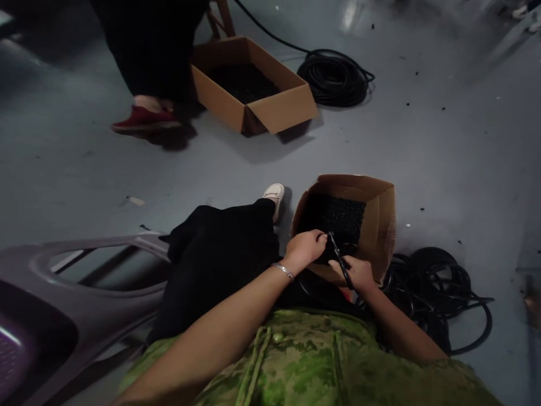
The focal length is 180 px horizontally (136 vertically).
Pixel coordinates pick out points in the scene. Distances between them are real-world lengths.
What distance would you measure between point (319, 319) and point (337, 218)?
55.5 cm

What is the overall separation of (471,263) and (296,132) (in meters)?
1.409

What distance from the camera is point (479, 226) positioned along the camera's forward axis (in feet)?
2.519

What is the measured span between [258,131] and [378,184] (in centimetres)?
68.9

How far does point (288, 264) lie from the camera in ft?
1.024

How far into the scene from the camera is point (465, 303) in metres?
0.601

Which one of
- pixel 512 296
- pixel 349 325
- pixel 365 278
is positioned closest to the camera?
pixel 349 325

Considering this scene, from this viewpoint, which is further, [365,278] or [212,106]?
[212,106]

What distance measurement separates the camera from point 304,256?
321 millimetres

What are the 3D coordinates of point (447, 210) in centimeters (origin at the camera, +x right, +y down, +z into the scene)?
(103.6, 6.2, 80.0)

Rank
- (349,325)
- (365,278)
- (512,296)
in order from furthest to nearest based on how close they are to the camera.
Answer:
1. (512,296)
2. (365,278)
3. (349,325)

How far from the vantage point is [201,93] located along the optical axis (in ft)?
3.066

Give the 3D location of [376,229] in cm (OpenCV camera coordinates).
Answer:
(38.5, 13.5, 58.3)

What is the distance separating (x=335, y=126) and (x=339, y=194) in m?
0.611

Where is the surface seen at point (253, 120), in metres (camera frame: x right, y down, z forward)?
(-0.062, -0.489, 0.878)

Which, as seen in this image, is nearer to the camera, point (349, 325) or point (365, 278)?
point (349, 325)

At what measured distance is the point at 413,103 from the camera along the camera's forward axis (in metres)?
0.992

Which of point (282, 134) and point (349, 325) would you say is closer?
point (349, 325)

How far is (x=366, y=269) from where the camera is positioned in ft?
1.162

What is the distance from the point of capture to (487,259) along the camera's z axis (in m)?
0.712

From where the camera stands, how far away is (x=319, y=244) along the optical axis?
1.142ft

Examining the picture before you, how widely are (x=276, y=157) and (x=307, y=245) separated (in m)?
0.713

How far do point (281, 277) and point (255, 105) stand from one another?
835 millimetres
